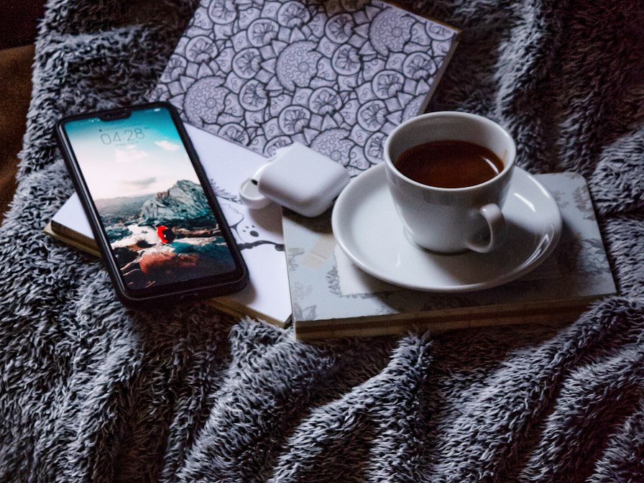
Which of these is bigger in the real scene: the floral patterned book cover at <418, 310> or the white ceramic saucer at <443, 272>?
The floral patterned book cover.
Could you tell me whether the white ceramic coffee cup at <451, 204> would fit into a gap 10 centimetres wide?
Yes.
How far is it from the white ceramic saucer at <443, 272> over to the white ceramic coffee cup at <451, 204>?
Around 5.1 centimetres.
What's the as-the-crow-flies distance from the mandala patterned notebook at <302, 62> to the floral patterned book cover at <418, 310>?
Around 23.3 centimetres.
The white ceramic saucer at <443, 272> is how far from the camera?
Around 79.5 centimetres.
Do you know how wide the black smartphone at <149, 204> is?
Around 8.2 centimetres.
